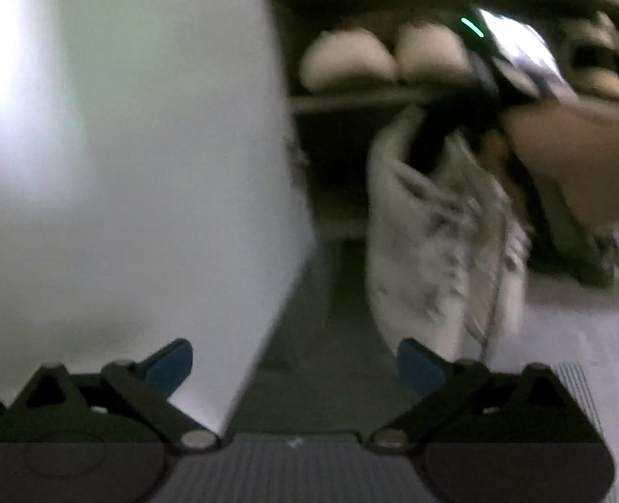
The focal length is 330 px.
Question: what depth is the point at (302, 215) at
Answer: Approx. 47.4cm.

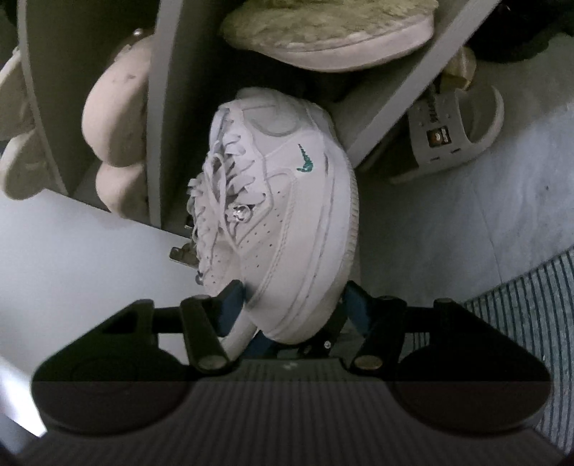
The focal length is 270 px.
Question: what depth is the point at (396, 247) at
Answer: Approx. 42.4cm.

